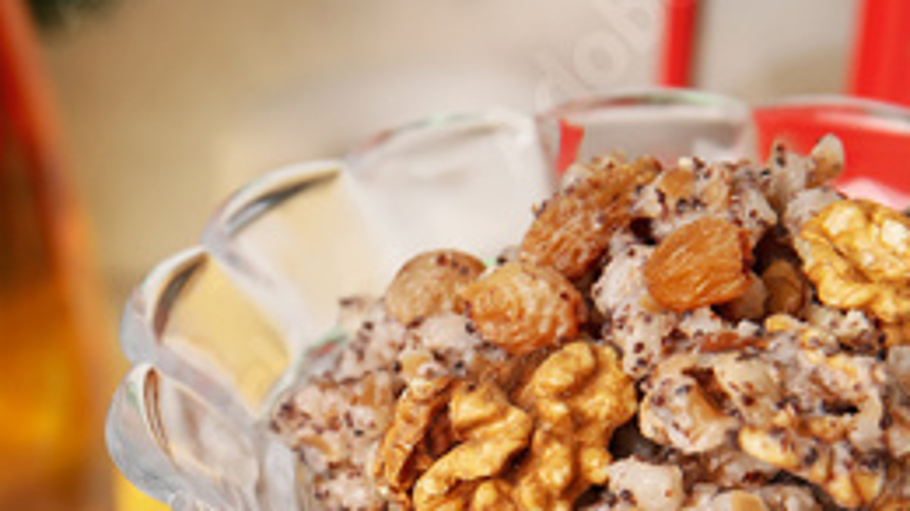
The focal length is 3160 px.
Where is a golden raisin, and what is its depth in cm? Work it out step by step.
Location: (586, 215)
Opposite edges: (537, 264), (642, 159)
Span in the image = √((642 − 537)² + (264 − 159)²) = 148 px
Actual span ≈ 1.5 cm
Depth = focal length × actual span / span in the image = 3160 × 1.5 / 148 = 32.0 cm
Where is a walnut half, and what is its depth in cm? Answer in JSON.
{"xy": [523, 453], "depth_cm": 31.3}
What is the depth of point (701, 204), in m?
0.32
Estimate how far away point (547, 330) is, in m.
0.32
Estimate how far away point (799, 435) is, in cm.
29.9
